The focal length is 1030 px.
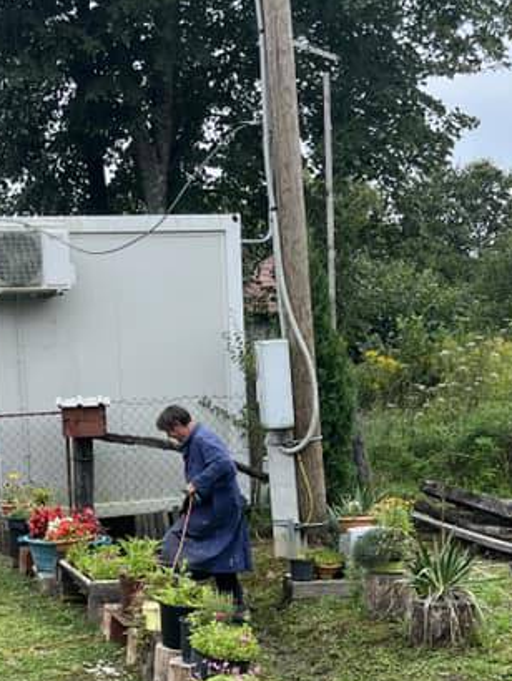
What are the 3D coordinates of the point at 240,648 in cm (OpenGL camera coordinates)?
(-6, -140, -460)

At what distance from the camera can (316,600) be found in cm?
685

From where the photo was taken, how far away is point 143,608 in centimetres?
560

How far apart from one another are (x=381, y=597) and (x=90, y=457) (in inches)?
139

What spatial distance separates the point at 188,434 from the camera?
597cm

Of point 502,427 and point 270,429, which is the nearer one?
point 270,429

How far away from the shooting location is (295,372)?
24.1 ft

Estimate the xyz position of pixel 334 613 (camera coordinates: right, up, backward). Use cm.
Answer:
(50, -173, -649)

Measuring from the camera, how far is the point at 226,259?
10450 millimetres

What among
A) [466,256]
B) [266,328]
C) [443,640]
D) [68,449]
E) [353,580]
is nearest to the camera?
[443,640]

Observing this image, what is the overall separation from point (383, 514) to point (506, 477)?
11.2 feet

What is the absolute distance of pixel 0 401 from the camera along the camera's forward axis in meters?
9.37

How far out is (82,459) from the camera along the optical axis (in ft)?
29.3

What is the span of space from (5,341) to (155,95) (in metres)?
8.17

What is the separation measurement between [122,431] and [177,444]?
3.76 m

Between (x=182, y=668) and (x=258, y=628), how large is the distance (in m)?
1.62

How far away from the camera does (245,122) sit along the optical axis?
690 inches

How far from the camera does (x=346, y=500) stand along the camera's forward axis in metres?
8.31

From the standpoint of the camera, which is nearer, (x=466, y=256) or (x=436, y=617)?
(x=436, y=617)

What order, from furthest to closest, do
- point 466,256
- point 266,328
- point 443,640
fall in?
point 466,256 > point 266,328 > point 443,640

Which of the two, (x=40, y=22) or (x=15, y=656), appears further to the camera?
(x=40, y=22)

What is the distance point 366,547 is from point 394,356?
23.6 feet

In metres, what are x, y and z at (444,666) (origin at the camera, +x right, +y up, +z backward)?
(0.98, -1.69, -5.34)
